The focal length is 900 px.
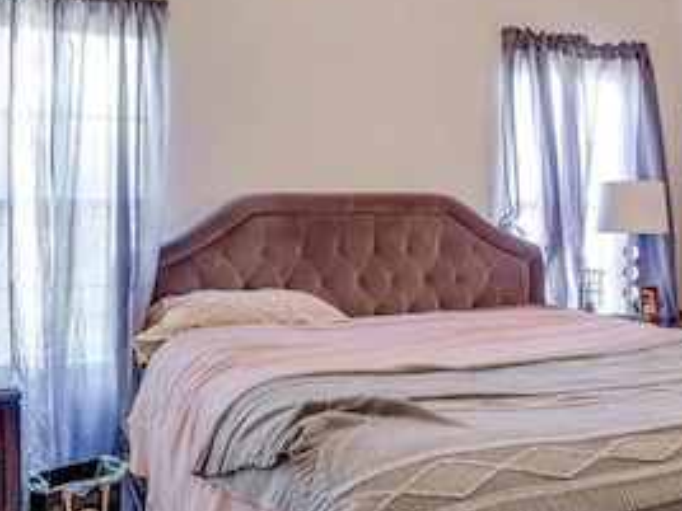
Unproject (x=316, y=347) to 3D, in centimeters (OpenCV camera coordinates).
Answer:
(-7, 28, 284)

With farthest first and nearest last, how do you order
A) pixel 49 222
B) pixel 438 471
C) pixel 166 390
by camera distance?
pixel 49 222
pixel 166 390
pixel 438 471

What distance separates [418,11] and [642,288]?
176 cm

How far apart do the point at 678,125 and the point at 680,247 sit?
2.23 ft

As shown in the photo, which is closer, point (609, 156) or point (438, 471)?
point (438, 471)

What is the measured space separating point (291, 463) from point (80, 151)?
90.1 inches

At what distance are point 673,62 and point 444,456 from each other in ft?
12.9

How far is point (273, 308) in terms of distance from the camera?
3515 mm

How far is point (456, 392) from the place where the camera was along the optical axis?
2081 millimetres

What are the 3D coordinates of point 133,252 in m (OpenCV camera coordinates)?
(-0.78, -0.01, 3.64)

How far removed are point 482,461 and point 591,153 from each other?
10.8 ft

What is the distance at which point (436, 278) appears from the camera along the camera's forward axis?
163 inches

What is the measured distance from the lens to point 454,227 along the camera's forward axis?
13.9ft

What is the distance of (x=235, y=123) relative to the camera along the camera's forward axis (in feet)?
13.1

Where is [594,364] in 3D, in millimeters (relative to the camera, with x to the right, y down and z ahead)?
(733, 316, 2534)

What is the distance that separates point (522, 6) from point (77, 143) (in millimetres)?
2221

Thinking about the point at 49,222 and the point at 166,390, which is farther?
the point at 49,222

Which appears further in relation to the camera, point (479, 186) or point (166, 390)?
point (479, 186)

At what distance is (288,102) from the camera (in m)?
4.07

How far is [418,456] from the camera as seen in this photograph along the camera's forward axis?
152 cm

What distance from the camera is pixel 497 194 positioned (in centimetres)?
437

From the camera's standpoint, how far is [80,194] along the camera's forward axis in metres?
3.63

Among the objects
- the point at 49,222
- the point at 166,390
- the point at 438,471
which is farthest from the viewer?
the point at 49,222
